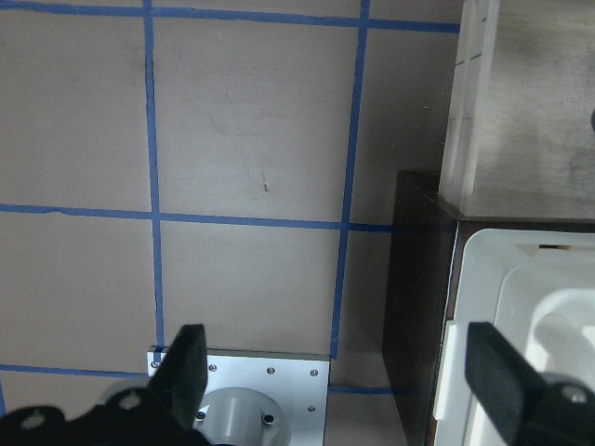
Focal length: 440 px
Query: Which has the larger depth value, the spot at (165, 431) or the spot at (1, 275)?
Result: The spot at (1, 275) sits farther back.
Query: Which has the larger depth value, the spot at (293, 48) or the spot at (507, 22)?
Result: The spot at (293, 48) sits farther back.
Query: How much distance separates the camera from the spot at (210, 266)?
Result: That's 56.4 centimetres.
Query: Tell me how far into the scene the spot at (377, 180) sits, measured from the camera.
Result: Roughly 53.1 centimetres.
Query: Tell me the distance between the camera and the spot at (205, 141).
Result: About 51.9 centimetres.
